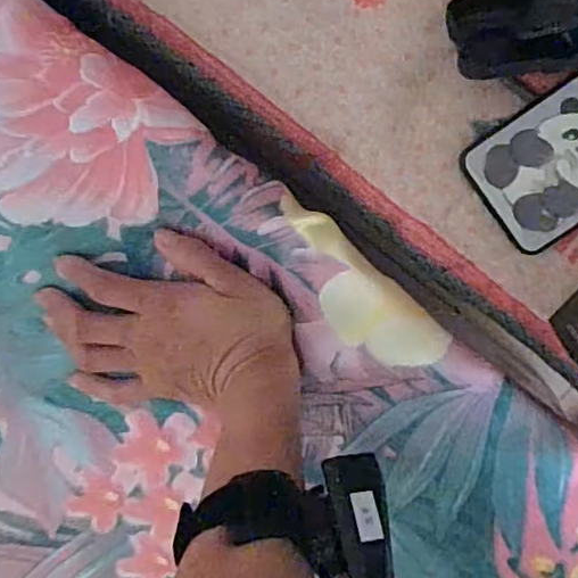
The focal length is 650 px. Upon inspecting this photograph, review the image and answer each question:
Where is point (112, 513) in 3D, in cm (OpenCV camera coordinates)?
(-12.0, 15.1, 48.2)

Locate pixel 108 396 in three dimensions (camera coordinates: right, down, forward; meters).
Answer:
(-0.118, 0.068, 0.451)

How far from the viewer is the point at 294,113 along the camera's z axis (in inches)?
16.11

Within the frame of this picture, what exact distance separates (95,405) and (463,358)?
0.243 meters

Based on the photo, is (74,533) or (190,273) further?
(74,533)

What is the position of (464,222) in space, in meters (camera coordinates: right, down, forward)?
(0.112, -0.043, 0.407)

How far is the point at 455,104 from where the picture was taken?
38.2 cm

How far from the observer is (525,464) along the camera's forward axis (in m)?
0.408

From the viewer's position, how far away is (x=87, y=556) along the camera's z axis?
0.492 meters

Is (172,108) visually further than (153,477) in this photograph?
No

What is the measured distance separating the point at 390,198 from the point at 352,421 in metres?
0.146

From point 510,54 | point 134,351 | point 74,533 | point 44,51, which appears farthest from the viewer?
point 74,533

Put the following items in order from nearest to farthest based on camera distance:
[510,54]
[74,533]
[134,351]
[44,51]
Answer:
[510,54] → [44,51] → [134,351] → [74,533]

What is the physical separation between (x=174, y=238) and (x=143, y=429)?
5.40 inches

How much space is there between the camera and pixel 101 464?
0.471m

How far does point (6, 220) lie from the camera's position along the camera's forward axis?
1.383ft

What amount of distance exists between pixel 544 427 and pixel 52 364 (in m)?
0.318

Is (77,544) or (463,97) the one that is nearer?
(463,97)

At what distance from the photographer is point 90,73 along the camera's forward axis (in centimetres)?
38.7

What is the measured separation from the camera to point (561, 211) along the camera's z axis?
1.251ft

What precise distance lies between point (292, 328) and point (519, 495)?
0.562ft

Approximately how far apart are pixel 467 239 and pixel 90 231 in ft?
0.785

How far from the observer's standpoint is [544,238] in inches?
15.25
